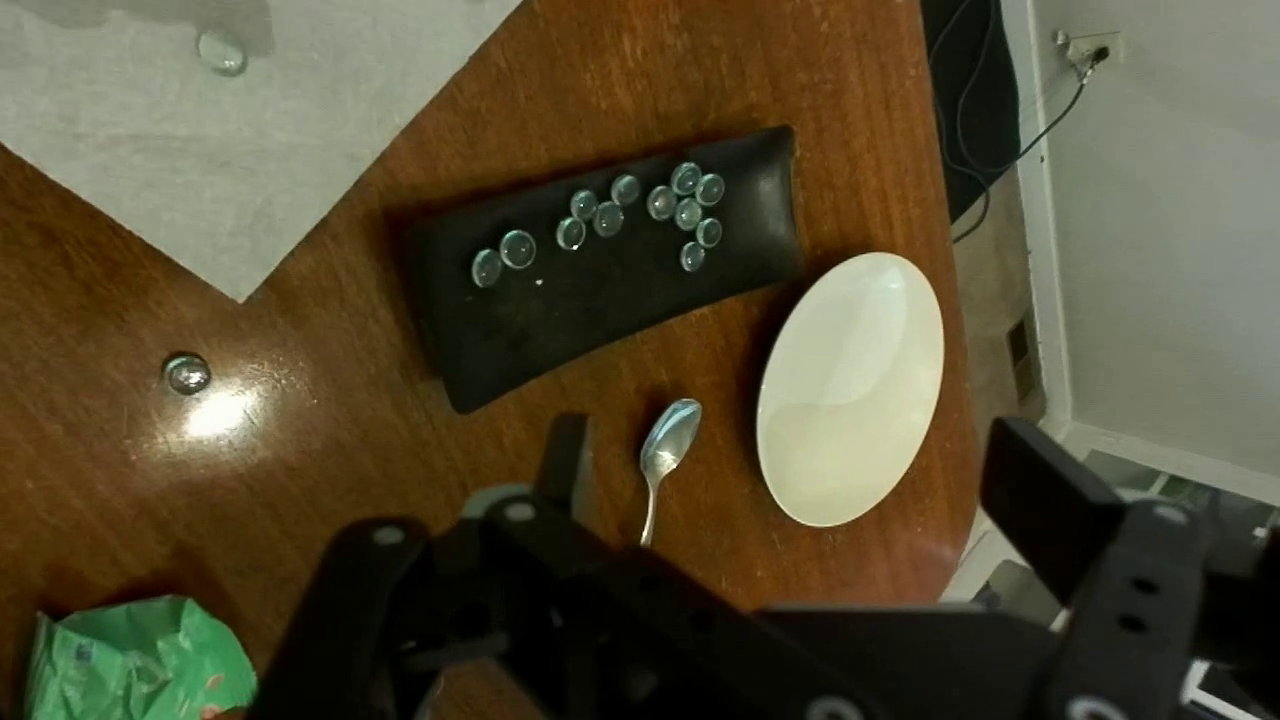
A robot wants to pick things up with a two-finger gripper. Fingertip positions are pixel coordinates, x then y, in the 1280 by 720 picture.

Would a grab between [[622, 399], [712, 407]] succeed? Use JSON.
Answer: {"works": true}

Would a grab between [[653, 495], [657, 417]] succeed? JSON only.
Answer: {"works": false, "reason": "too_narrow"}

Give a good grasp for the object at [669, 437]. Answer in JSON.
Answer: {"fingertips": [[621, 433], [694, 454]]}

